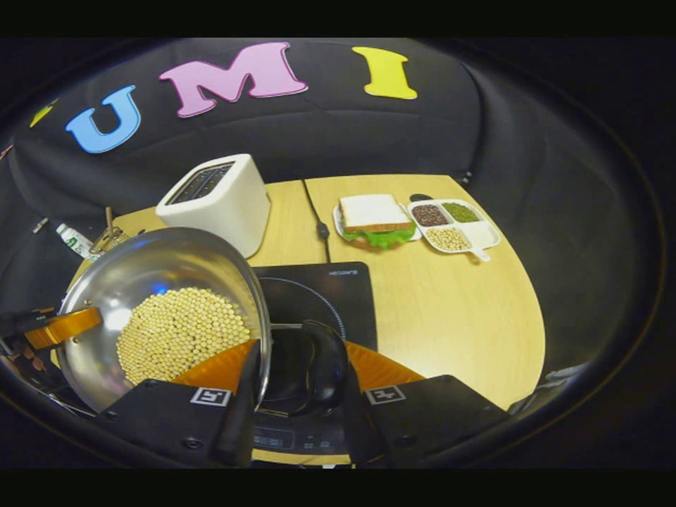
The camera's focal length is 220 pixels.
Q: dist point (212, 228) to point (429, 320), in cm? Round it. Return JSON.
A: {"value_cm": 32}
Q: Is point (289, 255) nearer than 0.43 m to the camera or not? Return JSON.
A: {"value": true}
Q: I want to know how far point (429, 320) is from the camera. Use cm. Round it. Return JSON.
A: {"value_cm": 25}
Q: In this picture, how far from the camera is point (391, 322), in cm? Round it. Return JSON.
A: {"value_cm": 25}
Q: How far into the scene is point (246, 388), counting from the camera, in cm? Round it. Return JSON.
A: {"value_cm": 7}
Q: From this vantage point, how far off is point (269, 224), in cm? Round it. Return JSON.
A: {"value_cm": 39}
